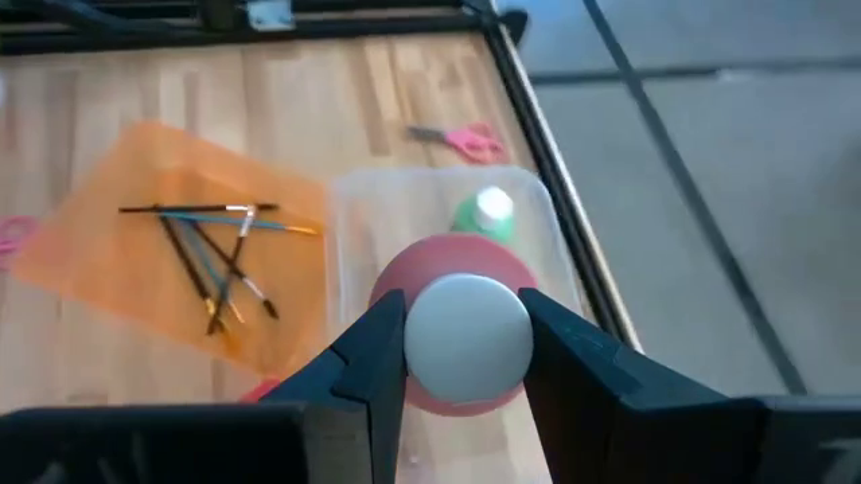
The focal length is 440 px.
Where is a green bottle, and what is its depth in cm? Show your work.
Position in the image: (486, 210)
Edge pixels: (460, 204), (512, 218)
Apparent size = √((512 - 460)² + (218 - 204)²) = 54 px
Actual size ≈ 4.4 cm
Depth = focal length × actual size / apparent size = 440 × 4.4 / 54 = 35.9 cm
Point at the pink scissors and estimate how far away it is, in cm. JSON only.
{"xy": [471, 140], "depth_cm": 57.7}
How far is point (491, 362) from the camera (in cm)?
9.2
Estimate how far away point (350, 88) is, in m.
0.586
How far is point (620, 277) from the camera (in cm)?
150.0
